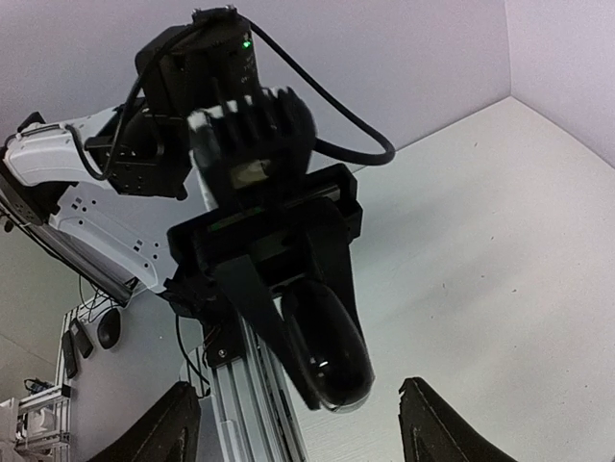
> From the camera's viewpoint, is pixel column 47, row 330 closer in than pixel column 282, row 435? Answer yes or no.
No
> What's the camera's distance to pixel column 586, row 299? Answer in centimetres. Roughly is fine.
I'd say 34 centimetres.
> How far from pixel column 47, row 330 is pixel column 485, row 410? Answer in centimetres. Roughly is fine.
Just about 176 centimetres.
